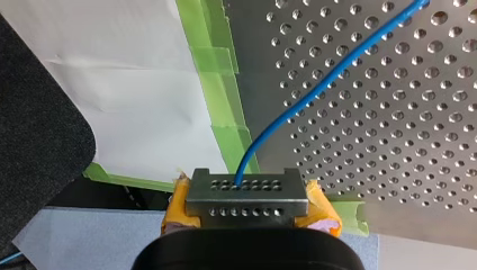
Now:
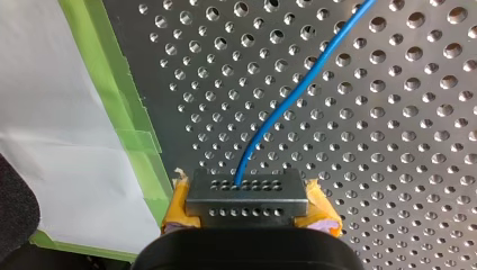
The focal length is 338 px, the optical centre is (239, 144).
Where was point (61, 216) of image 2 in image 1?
[118, 148]
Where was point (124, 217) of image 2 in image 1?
[186, 147]
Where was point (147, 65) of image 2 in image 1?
out of view
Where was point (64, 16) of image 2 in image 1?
out of view
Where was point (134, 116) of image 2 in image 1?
[213, 30]
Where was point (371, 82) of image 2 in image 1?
out of view
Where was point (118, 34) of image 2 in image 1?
out of view
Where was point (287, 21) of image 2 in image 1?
out of view
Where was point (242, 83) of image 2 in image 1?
out of view
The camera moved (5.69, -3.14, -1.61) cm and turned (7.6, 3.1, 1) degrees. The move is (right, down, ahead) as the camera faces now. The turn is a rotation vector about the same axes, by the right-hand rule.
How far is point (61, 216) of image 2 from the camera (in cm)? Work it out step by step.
Same point in image 1: (118, 148)
Lens distortion: small
With the camera's turn undone = (118, 148) rotated by (-7.6, -3.1, -1) degrees = (96, 196)
Disparity in x = 96 − 61 = 35 px
Pixels from centre = 96 − 239 = -143 px
Depth = (focal length × move right − pixels from centre × move ahead) / disparity = (338 × 5.69 − (-143) × (-1.61)) / 35 = (1923.22 − 230.23) / 35 = 1692.99 / 35 = 48.4 cm
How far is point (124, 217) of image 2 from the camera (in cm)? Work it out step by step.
Same point in image 1: (186, 147)
Lens distortion: small
With the camera's turn undone = (186, 147) rotated by (-7.6, -3.1, -1) degrees = (167, 194)
Disparity in x = 167 − 124 = 43 px
Pixels from centre = 167 − 239 = -72 px
Depth = (focal length × move right − pixels from centre × move ahead) / disparity = (338 × 5.69 − (-72) × (-1.61)) / 43 = (1923.22 − 115.92) / 43 = 1807.3 / 43 = 42.0 cm
